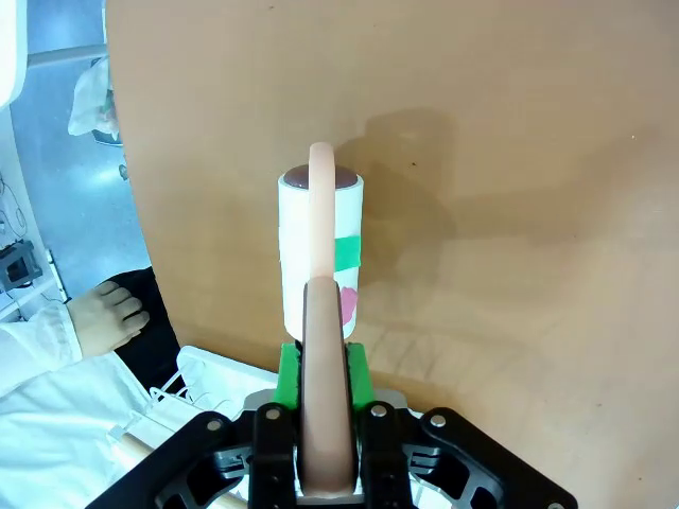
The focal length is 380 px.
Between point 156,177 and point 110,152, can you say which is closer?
point 156,177

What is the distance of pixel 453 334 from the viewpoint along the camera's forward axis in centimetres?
26.5

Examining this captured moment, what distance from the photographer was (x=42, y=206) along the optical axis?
1976 millimetres

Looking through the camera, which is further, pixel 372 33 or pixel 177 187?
pixel 177 187

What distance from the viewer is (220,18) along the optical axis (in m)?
0.218

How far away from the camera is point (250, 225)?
29.4cm

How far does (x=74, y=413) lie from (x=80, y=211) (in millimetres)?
1708

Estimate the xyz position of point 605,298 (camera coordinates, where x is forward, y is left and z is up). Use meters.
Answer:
(0.203, -0.168, -0.024)

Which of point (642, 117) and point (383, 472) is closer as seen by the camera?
point (383, 472)

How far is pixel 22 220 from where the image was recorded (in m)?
2.131

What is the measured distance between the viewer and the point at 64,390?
0.494 meters

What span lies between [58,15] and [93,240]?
1235 mm

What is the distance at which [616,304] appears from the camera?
0.200 m

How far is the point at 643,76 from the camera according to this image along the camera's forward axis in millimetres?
137

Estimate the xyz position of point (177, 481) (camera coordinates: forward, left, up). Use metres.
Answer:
(0.078, 0.040, -0.055)

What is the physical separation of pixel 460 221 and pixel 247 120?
0.158 metres

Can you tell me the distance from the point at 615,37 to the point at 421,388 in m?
0.287

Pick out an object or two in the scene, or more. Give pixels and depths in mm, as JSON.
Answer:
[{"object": "pink handle", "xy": [323, 414], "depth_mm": 103}, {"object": "table", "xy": [509, 212], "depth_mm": 208}, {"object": "roll", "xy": [296, 249], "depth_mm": 173}]
